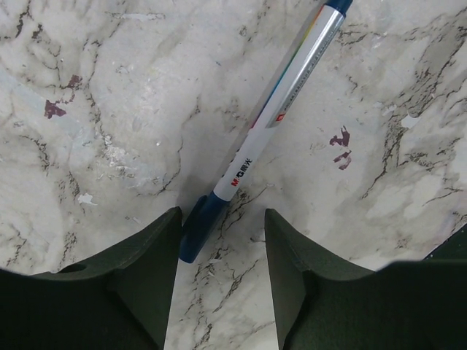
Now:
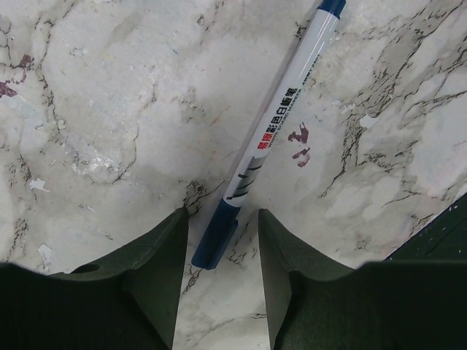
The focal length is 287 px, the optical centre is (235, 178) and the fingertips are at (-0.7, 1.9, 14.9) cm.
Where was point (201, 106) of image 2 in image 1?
[243, 115]
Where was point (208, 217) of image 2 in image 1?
[251, 223]
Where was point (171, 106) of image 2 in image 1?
[214, 117]
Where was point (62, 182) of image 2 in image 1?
[109, 196]
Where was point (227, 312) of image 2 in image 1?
[269, 314]
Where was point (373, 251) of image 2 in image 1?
[415, 249]
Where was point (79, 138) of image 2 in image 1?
[125, 153]
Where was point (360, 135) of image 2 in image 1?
[402, 136]
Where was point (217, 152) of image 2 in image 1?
[260, 159]
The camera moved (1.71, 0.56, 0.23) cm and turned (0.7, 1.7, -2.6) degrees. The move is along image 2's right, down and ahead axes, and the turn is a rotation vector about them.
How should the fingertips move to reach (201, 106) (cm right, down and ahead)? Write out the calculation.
Match in image 1: (243, 115)
Lens distortion: small
With the camera's turn undone = (243, 115) rotated by (-0.7, -1.7, 2.6) degrees = (237, 119)
Parallax in x = 237 - 201 = 36 px
Pixels from centre = 237 - 235 = 2 px
Depth = (focal length * move right - pixels from centre * move ahead) / parallax = (287 * 1.71 - 2 * 0.23) / 36 = (490.77 - 0.46) / 36 = 490.31 / 36 = 13.6 cm
Right of the camera = (x - centre x) * depth / focal length = (201 - 235) * 13.6 / 287 = -1.6 cm
Down from the camera = (y - centre y) * depth / focal length = (106 - 178) * 13.6 / 287 = -3.4 cm
Offset = (right, down, depth) - fingertips = (-1.6, -3.4, 13.6) - (-0.7, 1.9, 14.9) = (-0.9, -5.3, -1.3) cm
Between the fingers? no
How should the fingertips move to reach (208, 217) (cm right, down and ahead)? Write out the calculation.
Match in image 1: (251, 223)
Lens distortion: small
With the camera's turn undone = (251, 223) rotated by (-0.7, -1.7, 2.6) degrees = (240, 227)
Parallax in x = 240 - 208 = 32 px
Pixels from centre = 240 - 235 = 5 px
Depth = (focal length * move right - pixels from centre * move ahead) / parallax = (287 * 1.71 - 5 * 0.23) / 32 = (490.77 - 1.15) / 32 = 489.62 / 32 = 15.3 cm
Right of the camera = (x - centre x) * depth / focal length = (208 - 235) * 15.3 / 287 = -1.4 cm
Down from the camera = (y - centre y) * depth / focal length = (217 - 178) * 15.3 / 287 = 2.1 cm
Offset = (right, down, depth) - fingertips = (-1.4, 2.1, 15.3) - (-0.7, 1.9, 14.9) = (-0.7, 0.2, 0.4) cm
Between the fingers? yes
